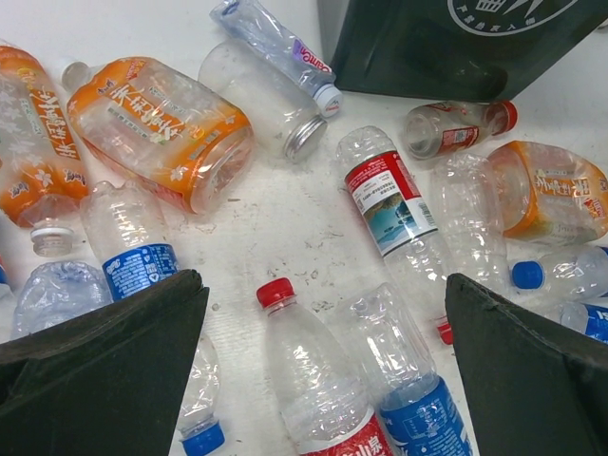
### Note to self: check how much farther the spot at (x=511, y=137) is from the camera than the spot at (x=87, y=375).
43.6 centimetres

### Note to self: check how much farther the spot at (x=183, y=258) is from the camera than the spot at (x=180, y=295).
27.1 centimetres

### Note to self: check how much farther the spot at (x=528, y=71) is from the camera than the spot at (x=103, y=66).
6.6 centimetres

### What's the camera depth reading for the spot at (x=233, y=257)?
40.8 centimetres

### Distance, the spot at (x=511, y=137) to the spot at (x=233, y=257)?
38.9 centimetres

